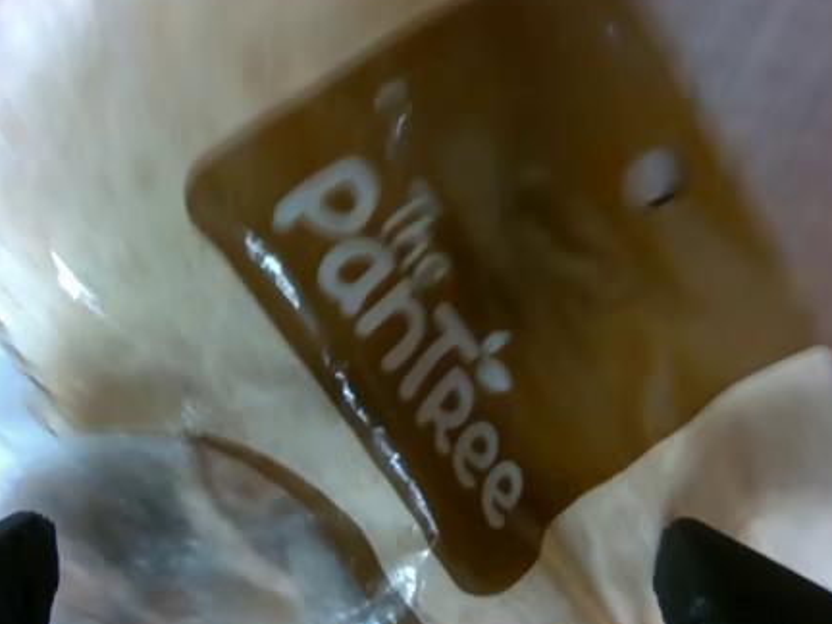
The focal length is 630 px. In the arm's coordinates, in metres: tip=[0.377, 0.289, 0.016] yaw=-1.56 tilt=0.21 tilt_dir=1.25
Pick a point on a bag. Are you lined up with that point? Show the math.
Bag: at (326, 361)
Where the gripper would land: (377, 489)
Error right in the image ≈ -0.009 m
Error up in the image ≈ 0.024 m
Image right, in the arm's axes = (cos(yaw), sin(yaw)) = (cos(-1.56), sin(-1.56)) = (0.011, -1.000)
Image up, in the arm's axes = (-sin(yaw), cos(yaw)) = (1.000, 0.011)
Move = error right × image right + error up × image up = -0.009 × (0.011, -1.000) + 0.024 × (1.000, 0.011) = (0.024, 0.009) m
New position = tip + move = (0.377, 0.289) + (0.024, 0.009) = (0.401, 0.298) m
Distance to move = √(0.024² + 0.009²) = 0.026 m
Lined up (within 0.02 m)? 0.026 ≥ 0.02, so no
